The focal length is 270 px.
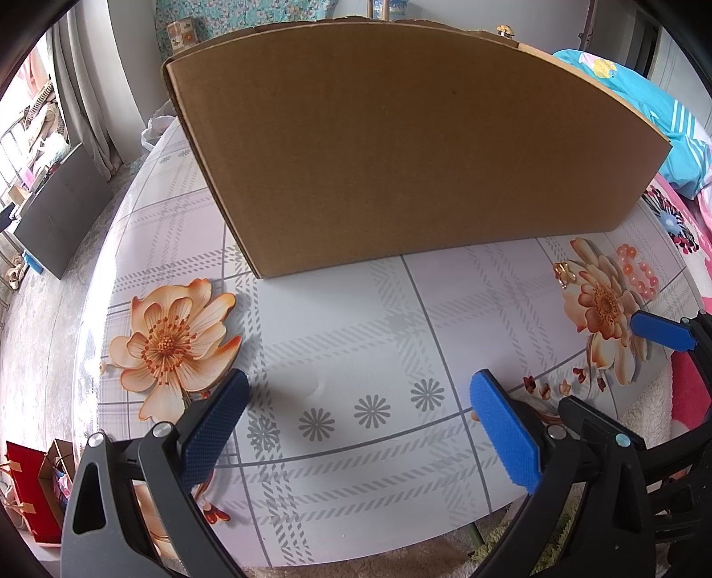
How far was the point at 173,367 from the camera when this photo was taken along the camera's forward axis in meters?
0.11

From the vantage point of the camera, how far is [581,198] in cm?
11.8

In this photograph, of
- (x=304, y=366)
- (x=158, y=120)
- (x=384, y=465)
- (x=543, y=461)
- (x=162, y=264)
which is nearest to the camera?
(x=543, y=461)

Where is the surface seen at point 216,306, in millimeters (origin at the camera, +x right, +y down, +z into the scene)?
(-74, 3, 131)

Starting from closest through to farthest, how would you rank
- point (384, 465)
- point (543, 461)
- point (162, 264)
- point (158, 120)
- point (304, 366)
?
1. point (543, 461)
2. point (384, 465)
3. point (304, 366)
4. point (162, 264)
5. point (158, 120)

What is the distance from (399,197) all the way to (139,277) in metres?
0.17

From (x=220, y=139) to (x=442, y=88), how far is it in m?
0.07

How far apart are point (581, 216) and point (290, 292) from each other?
0.647ft

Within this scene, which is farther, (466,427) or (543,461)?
(466,427)

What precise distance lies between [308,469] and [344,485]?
16 mm

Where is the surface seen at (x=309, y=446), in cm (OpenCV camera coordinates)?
(-2.0, 6.1, 10.1)

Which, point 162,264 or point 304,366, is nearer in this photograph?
point 304,366

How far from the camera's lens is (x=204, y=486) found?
88 mm

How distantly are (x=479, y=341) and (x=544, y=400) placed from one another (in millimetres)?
48

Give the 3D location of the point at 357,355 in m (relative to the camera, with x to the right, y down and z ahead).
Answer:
(0.000, 0.025, 0.120)

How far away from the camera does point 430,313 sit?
0.425ft

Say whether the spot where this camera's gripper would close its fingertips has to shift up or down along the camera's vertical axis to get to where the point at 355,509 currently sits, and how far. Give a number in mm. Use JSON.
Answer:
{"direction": "down", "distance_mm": 51}

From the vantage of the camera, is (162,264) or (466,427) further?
(162,264)

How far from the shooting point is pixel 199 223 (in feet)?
0.53

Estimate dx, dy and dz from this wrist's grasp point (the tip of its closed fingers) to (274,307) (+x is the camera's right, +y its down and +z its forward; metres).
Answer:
(-0.040, -0.031, 0.001)

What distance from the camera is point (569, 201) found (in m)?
0.12

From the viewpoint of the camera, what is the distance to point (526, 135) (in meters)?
0.08

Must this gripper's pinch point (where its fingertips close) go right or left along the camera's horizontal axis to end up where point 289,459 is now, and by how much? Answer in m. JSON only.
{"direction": "left", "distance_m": 0.028}

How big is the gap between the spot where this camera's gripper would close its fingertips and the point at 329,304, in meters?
0.04

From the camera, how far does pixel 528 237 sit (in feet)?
0.49

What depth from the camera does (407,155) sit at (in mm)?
86

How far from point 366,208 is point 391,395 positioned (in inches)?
3.11
